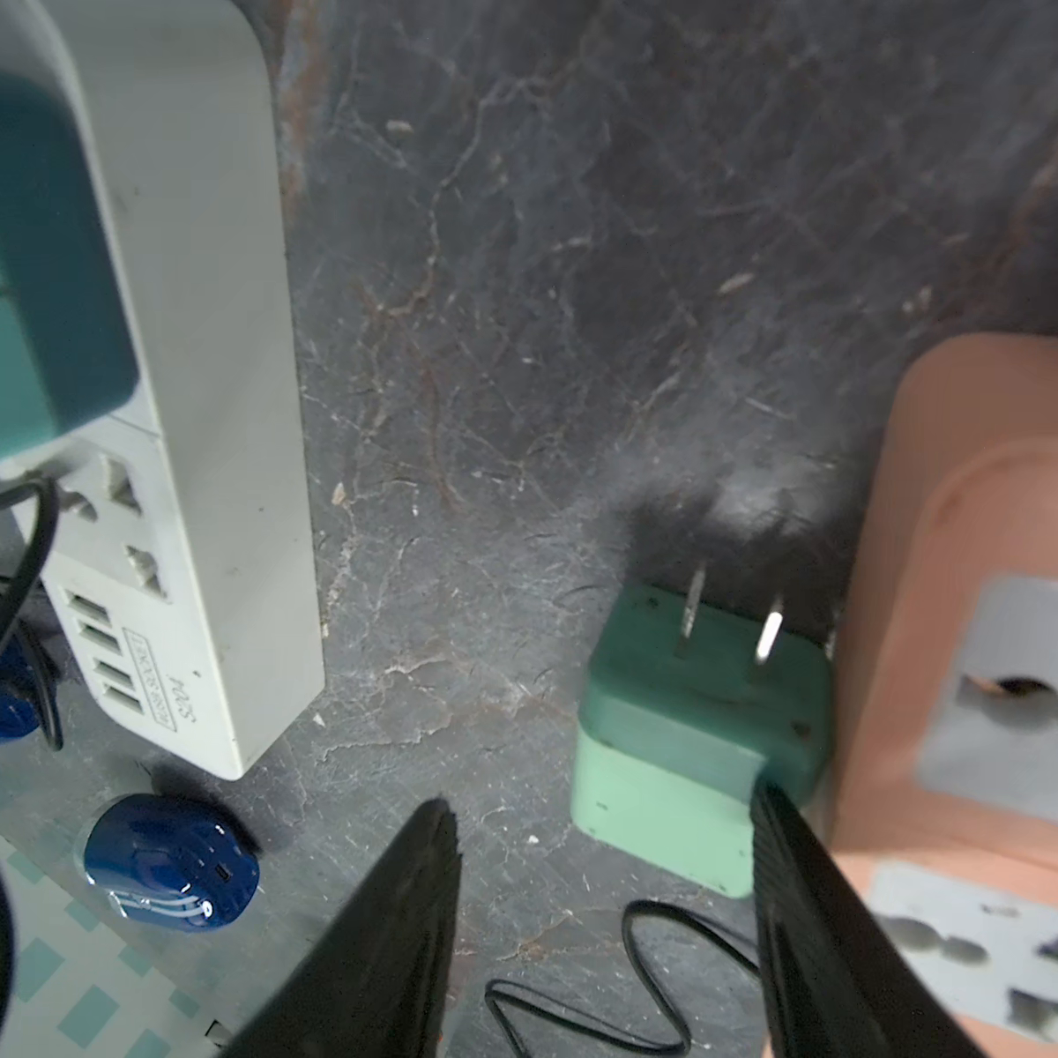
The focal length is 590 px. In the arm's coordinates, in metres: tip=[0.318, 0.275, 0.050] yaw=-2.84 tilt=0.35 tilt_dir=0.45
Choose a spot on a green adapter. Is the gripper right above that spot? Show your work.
Green adapter: at (704, 711)
Going straight down, the gripper lands at: (629, 779)
Gap right in the image ≈ 0.012 m
Gap up in the image ≈ 0.018 m
Image right, in the arm's axes = (cos(yaw), sin(yaw)) = (cos(-2.84), sin(-2.84)) = (-0.955, -0.297)
Image up, in the arm's axes = (-sin(yaw), cos(yaw)) = (0.297, -0.955)
Move = gap right · image right + gap up · image up = 0.012 · (-0.955, -0.297) + 0.018 · (0.297, -0.955) = (-0.006, -0.021) m
New position = tip + move = (0.318, 0.275) + (-0.006, -0.021) = (0.312, 0.254) m
Distance to move = √((-0.006)² + (-0.021)²) = 0.022 m
Lined up (within 0.02 m)? 0.022 ≥ 0.02, so no
